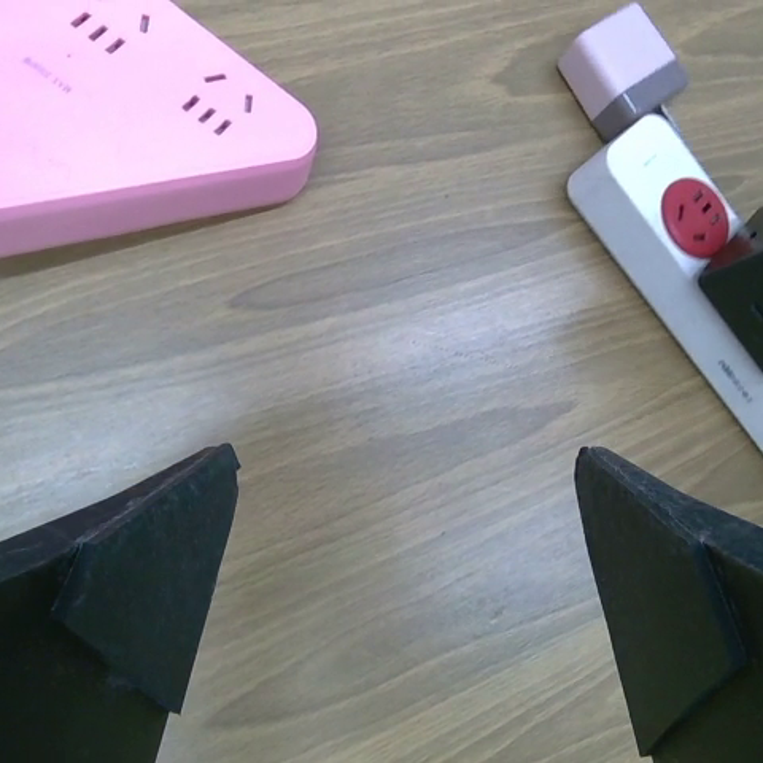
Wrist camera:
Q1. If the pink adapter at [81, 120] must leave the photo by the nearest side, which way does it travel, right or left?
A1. left

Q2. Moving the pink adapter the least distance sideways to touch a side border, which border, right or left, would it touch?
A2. left

